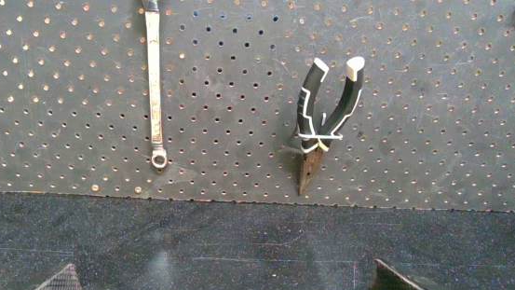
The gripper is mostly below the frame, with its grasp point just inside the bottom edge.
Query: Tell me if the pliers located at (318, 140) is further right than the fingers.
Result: Yes.
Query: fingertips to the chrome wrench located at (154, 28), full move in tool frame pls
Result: Left by 7.8 centimetres / up by 6.5 centimetres / forward by 24.9 centimetres.
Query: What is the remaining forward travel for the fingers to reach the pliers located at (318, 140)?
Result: Around 23.1 centimetres.
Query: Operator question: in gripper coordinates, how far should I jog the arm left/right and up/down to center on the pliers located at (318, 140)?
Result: Right by 9.0 centimetres / down by 4.0 centimetres.
